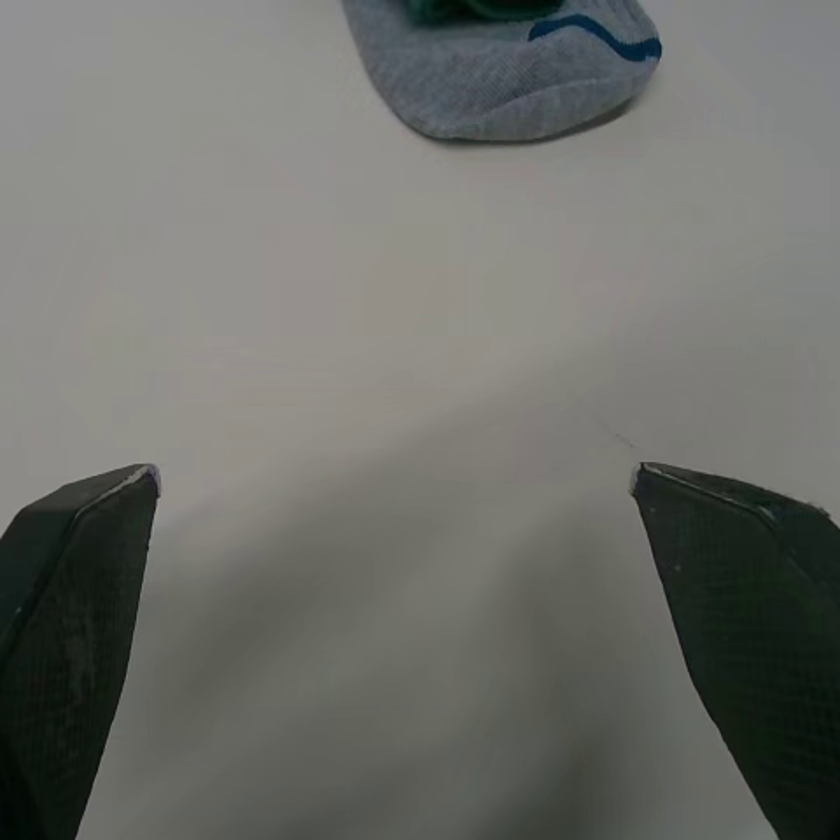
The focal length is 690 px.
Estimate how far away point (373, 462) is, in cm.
13.9
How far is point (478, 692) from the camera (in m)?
0.12
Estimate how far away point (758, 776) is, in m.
0.07
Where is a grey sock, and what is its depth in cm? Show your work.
Position in the image: (473, 79)
Opposite edges: (368, 70), (653, 70)
Size in the image = 653 − 368 = 285 px
Physical size ≈ 7.8 cm
Distance = focal length × physical size / size in the image = 690 × 7.8 / 285 = 18.9 cm
